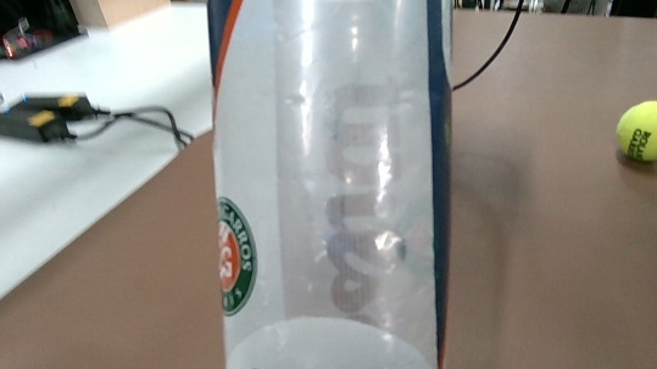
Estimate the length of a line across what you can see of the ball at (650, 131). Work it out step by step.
Physical size ≈ 7.0 cm
Endpoints: (650, 100), (650, 162)
Apparent size = 162 − 100 = 62 px
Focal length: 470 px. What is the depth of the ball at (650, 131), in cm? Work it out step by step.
Depth = focal length × physical size ÷ apparent size = 470 × 7.0 ÷ 62 = 53.1 cm
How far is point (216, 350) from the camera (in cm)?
37.0
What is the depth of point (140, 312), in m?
0.404
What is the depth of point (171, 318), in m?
0.397
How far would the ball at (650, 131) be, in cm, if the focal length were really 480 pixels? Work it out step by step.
Depth = focal length × physical size ÷ apparent size = 480 × 7.0 ÷ 62 = 54.2 cm
